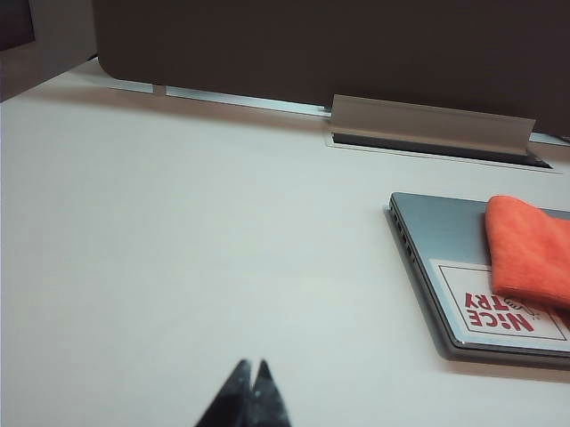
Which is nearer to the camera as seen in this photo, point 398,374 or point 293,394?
point 293,394

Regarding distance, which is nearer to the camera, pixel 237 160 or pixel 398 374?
pixel 398 374

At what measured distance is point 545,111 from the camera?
0.770 m

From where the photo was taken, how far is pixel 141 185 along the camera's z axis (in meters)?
0.461

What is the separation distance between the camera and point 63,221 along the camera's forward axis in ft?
1.265

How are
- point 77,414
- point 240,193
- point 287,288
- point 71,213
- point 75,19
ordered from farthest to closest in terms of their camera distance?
point 75,19 > point 240,193 > point 71,213 > point 287,288 > point 77,414

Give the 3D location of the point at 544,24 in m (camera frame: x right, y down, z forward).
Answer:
(0.425, -0.321, 0.681)

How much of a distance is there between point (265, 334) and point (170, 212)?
18.8 cm

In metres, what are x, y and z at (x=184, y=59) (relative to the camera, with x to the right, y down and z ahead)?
(-0.188, -0.272, 0.708)

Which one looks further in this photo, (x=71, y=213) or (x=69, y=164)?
(x=69, y=164)

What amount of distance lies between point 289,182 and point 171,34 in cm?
37.4

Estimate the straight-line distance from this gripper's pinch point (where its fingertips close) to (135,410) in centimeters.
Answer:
18.2

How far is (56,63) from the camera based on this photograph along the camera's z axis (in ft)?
7.462

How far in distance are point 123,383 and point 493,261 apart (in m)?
0.312

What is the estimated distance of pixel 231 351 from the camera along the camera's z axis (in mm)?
282

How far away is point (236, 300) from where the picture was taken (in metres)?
0.324

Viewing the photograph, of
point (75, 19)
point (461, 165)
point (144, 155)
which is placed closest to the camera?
point (144, 155)

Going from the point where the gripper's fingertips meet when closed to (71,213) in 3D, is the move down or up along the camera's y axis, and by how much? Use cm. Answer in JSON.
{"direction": "up", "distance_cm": 3.9}

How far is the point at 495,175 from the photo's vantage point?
64.1cm

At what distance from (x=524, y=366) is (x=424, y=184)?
31.0 centimetres

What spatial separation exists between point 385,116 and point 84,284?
1.949 feet

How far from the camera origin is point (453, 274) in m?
0.358

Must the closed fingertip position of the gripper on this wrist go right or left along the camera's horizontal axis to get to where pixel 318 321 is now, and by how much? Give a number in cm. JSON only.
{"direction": "right", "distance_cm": 2.9}

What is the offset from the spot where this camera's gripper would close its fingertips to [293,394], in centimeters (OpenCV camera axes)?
(1.0, 7.7, 16.4)

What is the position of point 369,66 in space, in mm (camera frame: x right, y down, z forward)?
(136, -265, 723)

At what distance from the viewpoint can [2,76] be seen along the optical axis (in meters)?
2.299

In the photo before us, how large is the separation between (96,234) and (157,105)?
39.6cm
